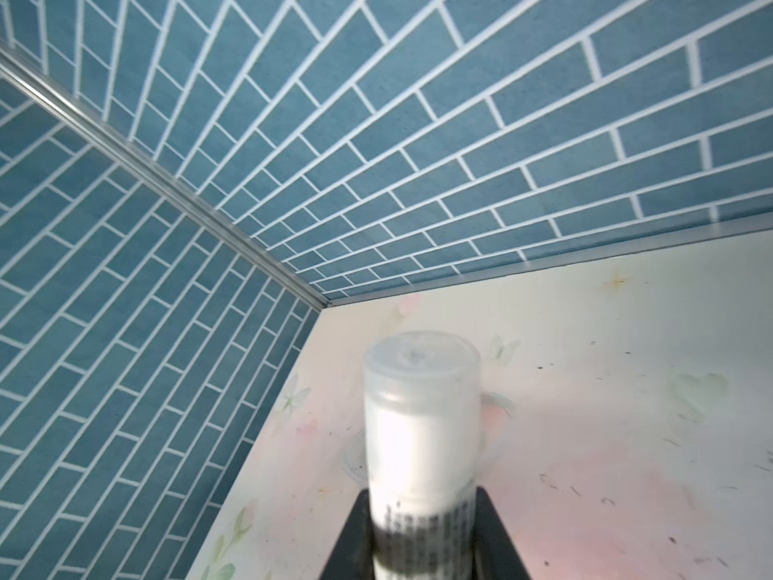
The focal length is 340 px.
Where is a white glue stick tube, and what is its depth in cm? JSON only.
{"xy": [422, 561], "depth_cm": 6.7}
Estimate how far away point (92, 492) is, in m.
0.562
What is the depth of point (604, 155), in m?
0.343
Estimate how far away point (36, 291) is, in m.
0.535
